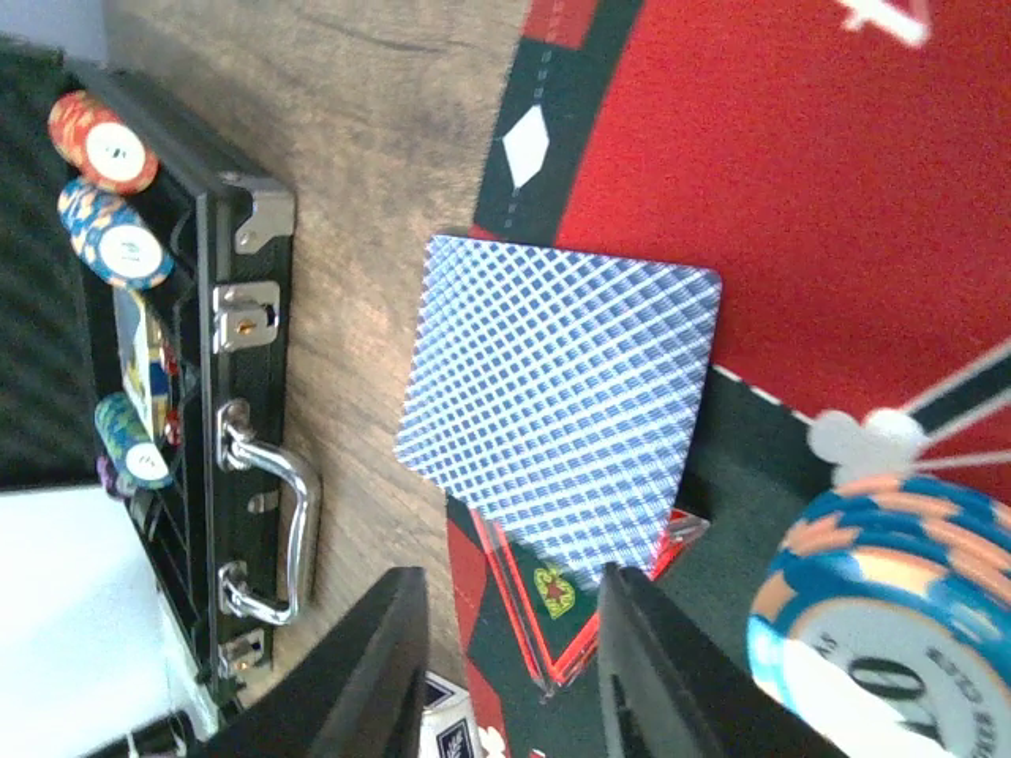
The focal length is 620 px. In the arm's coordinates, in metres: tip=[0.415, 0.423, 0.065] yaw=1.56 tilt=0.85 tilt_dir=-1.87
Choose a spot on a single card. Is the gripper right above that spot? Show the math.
Single card: at (559, 411)
Going straight down, the gripper lands at: (631, 540)
Offset right in the picture ≈ -0.021 m
Offset up in the picture ≈ 0.020 m
Picture right, in the arm's axes = (cos(yaw), sin(yaw)) = (cos(1.56), sin(1.56)) = (0.011, 1.000)
Picture up, in the arm's axes = (-sin(yaw), cos(yaw)) = (-1.000, 0.011)
Move = offset right × picture right + offset up × picture up = -0.021 × (0.011, 1.000) + 0.020 × (-1.000, 0.011) = (-0.020, -0.021) m
Goal = tip + move = (0.415, 0.423) + (-0.020, -0.021) = (0.395, 0.402) m
Length of the move = √((-0.020)² + (-0.021)²) = 0.029 m
Lined up (within 0.02 m)? 0.029 ≥ 0.02, so no
